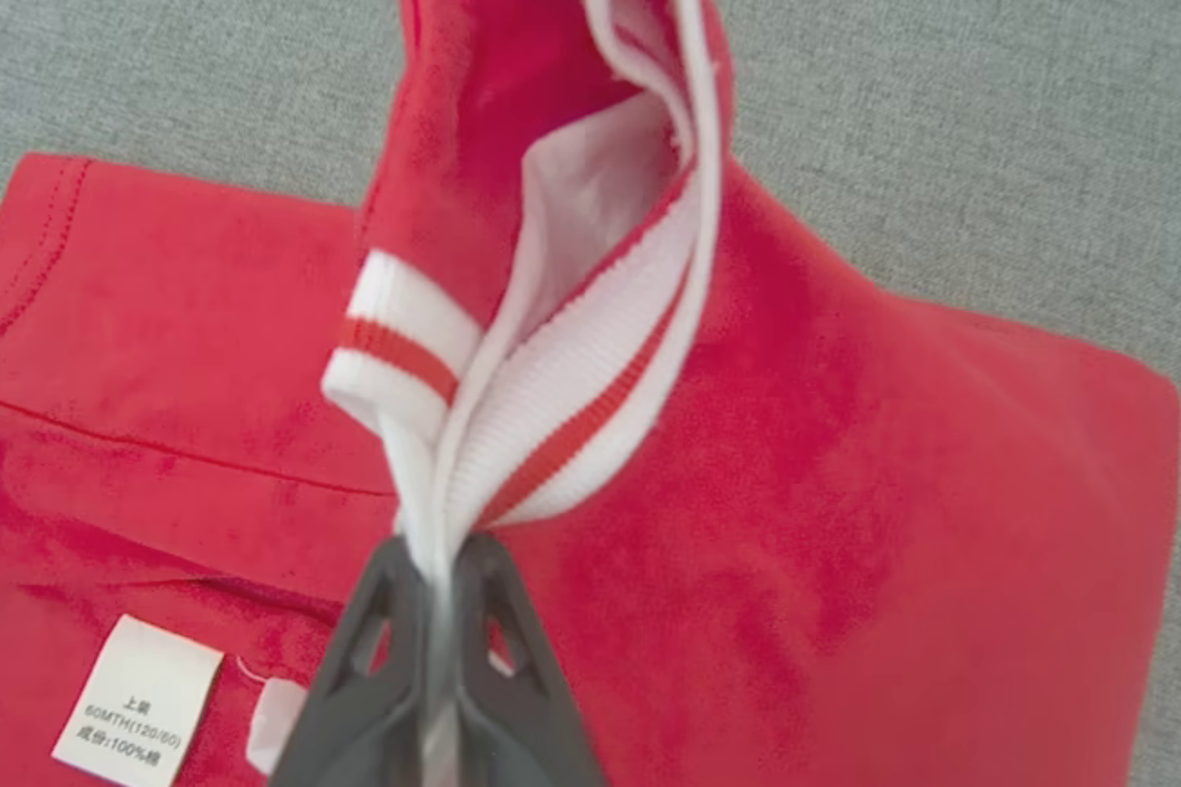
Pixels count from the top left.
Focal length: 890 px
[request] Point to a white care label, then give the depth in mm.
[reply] (136, 708), 181 mm
